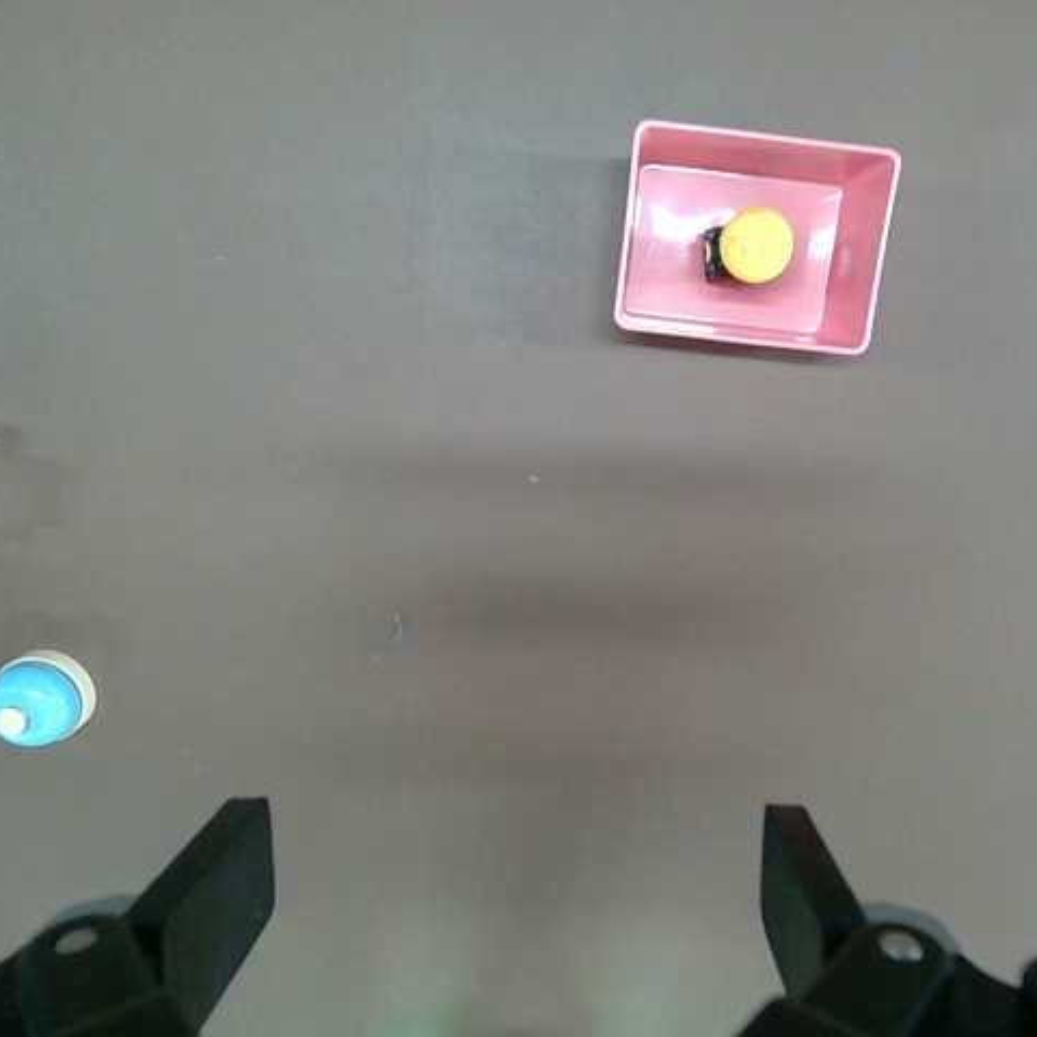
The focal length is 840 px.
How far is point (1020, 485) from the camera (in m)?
0.562
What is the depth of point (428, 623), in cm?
57.7
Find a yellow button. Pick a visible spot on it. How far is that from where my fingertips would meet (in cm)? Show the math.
Where the fingertips would meet: pixel (525, 826), depth: about 16.4 cm
Yellow button: pixel (755, 247), depth: about 44.3 cm
Ahead = object depth - fingertip depth = 44.3 - 16.4 = 27.9 cm
Right of the fingertips: about 10.4 cm
Down from the fingertips: about -20.5 cm
Total distance = sqrt(ahead^2 + right^2 + down^2) = sqrt(27.9^2 + 10.4^2 + (-20.5)^2) = 36.1 cm
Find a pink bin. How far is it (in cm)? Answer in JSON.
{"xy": [696, 173], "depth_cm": 51.0}
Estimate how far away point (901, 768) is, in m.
0.611
